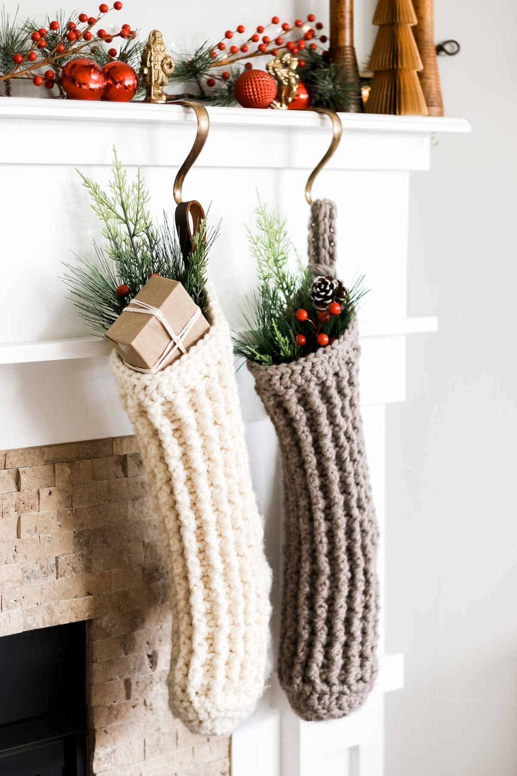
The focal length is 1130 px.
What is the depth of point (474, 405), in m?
1.712
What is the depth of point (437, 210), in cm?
163.1
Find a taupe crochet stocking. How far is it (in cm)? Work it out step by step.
Position in the image: (325, 514)
Endpoints: (314, 203), (333, 715)
Size in the image = √((333 - 314)² + (715 - 203)²) = 512 px
True size ≈ 58.5 cm
Distance = focal length × true size / size in the image = 1130 × 58.5 / 512 = 129.1 cm
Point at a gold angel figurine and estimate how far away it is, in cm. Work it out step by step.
Position in the image: (156, 67)
Endpoints: (155, 101), (156, 29)
Size in the image = √((156 - 155)² + (101 - 29)²) = 72 px
True size ≈ 7.6 cm
Distance = focal length × true size / size in the image = 1130 × 7.6 / 72 = 119.3 cm
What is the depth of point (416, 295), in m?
1.648
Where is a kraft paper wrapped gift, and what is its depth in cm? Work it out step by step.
Position in the image: (157, 325)
Endpoints: (123, 358), (189, 295)
Size in the image = √((189 - 123)² + (358 - 295)²) = 91 px
True size ≈ 9.2 cm
Distance = focal length × true size / size in the image = 1130 × 9.2 / 91 = 114.2 cm
